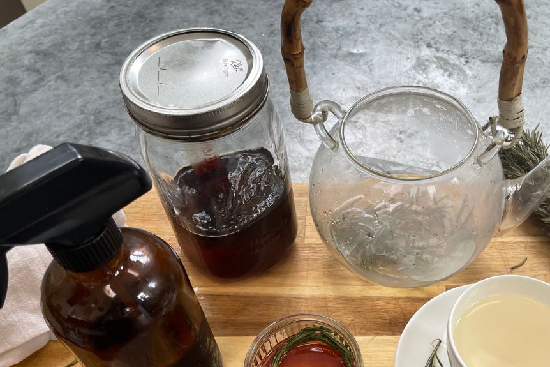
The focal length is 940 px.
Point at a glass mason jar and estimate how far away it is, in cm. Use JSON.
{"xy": [213, 149], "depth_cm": 61.2}
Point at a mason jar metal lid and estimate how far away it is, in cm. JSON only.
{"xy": [193, 82], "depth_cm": 56.0}
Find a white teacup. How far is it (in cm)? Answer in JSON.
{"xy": [544, 295], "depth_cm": 56.8}
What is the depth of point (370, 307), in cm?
64.7
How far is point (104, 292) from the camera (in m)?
0.500
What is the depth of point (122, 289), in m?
0.503
